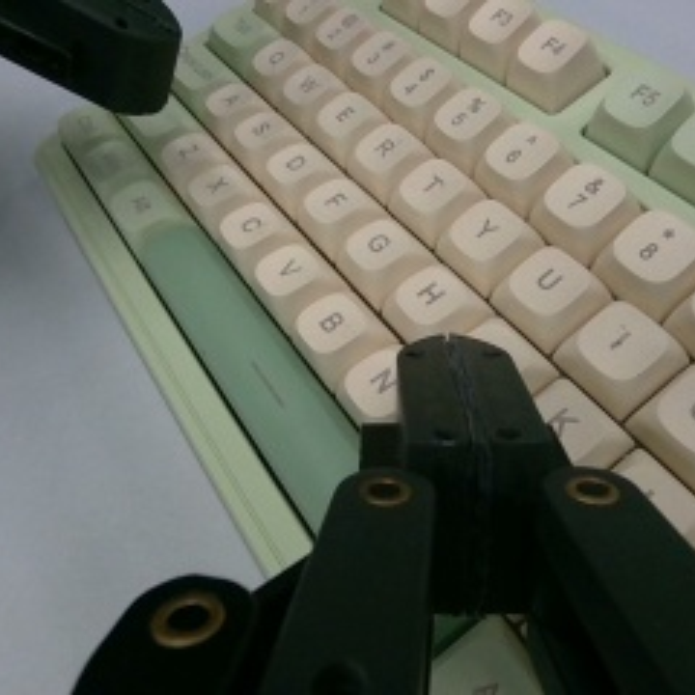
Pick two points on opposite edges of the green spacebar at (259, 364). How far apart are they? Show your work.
Actual size ≈ 1.7 cm
Opposite edges: (221, 390), (289, 345)
Size in pixels = sqrt((289 - 221)^2 + (390 - 345)^2) = 82 px
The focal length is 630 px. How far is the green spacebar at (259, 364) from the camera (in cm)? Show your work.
Depth = focal length * actual size / size in pixels = 630 * 1.7 / 82 = 13.1 cm
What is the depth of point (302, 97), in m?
0.173
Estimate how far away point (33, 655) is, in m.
0.137
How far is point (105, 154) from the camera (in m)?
0.182
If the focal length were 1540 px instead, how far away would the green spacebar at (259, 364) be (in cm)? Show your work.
Depth = focal length * actual size / size in pixels = 1540 * 1.7 / 82 = 31.9 cm
